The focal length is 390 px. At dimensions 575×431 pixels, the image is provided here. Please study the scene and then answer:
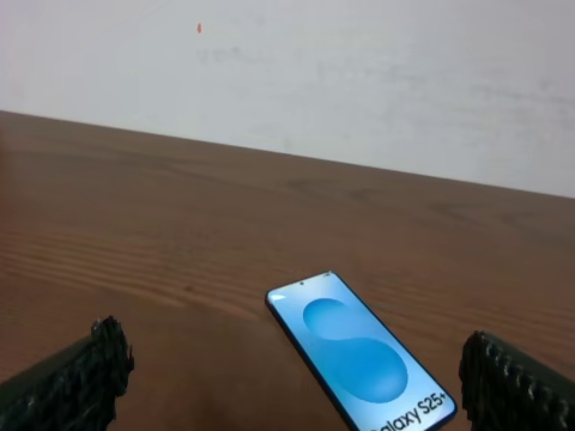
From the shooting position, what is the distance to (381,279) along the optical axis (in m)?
0.38

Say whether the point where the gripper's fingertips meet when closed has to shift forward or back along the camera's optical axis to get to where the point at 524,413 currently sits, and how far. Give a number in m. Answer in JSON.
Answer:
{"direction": "back", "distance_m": 0.024}

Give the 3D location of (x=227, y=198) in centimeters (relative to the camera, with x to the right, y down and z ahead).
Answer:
(-7.4, -2.1, 48.2)

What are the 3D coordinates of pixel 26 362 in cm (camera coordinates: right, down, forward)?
(-17.7, 10.0, 26.6)

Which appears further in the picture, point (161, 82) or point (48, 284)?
point (161, 82)

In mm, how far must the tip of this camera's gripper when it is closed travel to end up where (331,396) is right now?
193

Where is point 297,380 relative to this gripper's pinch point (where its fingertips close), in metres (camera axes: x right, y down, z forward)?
(0.006, 0.083, 0.181)

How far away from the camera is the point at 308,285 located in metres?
0.35

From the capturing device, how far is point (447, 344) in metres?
0.32

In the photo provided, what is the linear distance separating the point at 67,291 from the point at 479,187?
1.844 ft

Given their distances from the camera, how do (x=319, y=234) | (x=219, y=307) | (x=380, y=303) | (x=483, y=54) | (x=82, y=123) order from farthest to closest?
(x=82, y=123) → (x=483, y=54) → (x=319, y=234) → (x=380, y=303) → (x=219, y=307)

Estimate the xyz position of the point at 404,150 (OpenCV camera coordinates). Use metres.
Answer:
(0.180, -0.100, 0.595)

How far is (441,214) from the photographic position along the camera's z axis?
1.662 feet

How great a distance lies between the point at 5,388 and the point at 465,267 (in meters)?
0.42

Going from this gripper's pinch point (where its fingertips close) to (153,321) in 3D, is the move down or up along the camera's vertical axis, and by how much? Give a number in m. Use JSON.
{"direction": "down", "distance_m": 0.050}

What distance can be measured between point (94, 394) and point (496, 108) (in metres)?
0.61

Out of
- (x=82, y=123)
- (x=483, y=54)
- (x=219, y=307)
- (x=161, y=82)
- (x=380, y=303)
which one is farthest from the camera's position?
(x=82, y=123)

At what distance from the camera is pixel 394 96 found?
55.6 centimetres

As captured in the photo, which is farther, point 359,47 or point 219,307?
point 359,47

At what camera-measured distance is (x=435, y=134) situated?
578 mm

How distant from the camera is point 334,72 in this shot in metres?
0.55

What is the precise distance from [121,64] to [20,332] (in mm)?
429

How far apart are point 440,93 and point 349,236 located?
26.8 cm

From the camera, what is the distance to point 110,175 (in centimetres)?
50.0

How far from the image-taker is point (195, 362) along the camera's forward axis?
28.1cm

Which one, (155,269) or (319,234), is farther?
(319,234)

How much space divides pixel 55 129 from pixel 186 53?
0.24 meters
